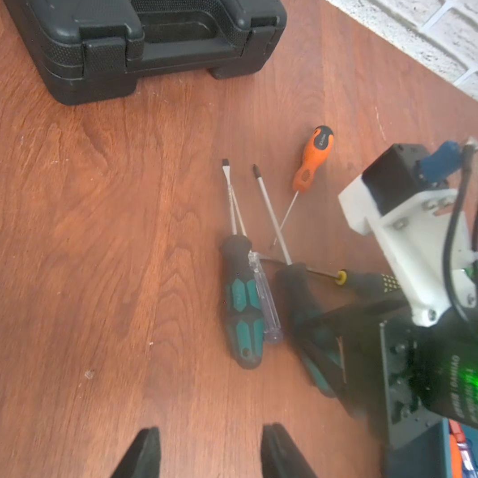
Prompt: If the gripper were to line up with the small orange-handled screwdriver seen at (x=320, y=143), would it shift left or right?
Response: right

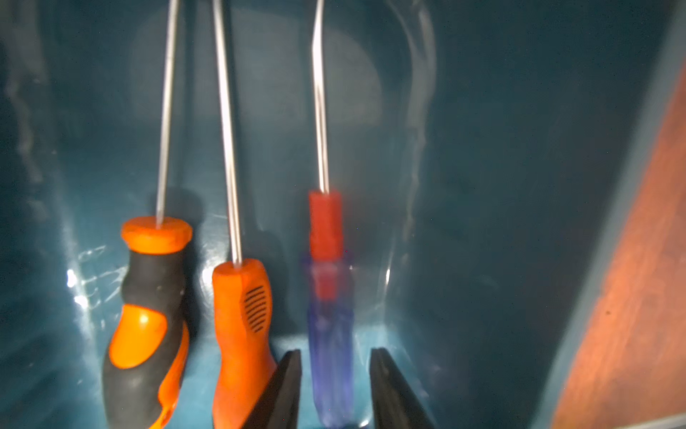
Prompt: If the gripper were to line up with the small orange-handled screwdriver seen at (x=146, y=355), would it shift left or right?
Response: left

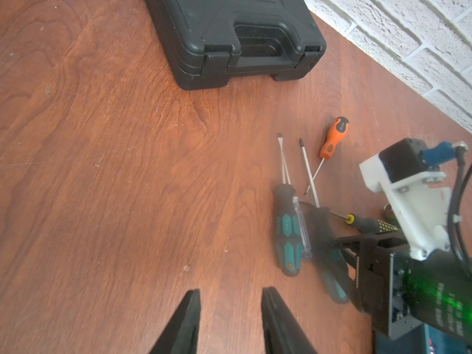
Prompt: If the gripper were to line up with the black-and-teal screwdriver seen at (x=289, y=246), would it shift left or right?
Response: right

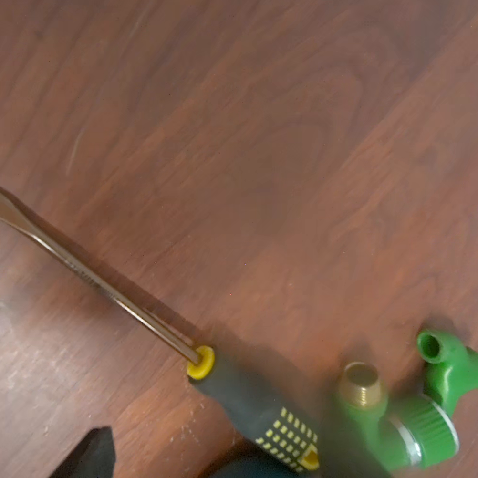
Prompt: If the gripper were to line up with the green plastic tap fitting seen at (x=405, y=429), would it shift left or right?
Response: right

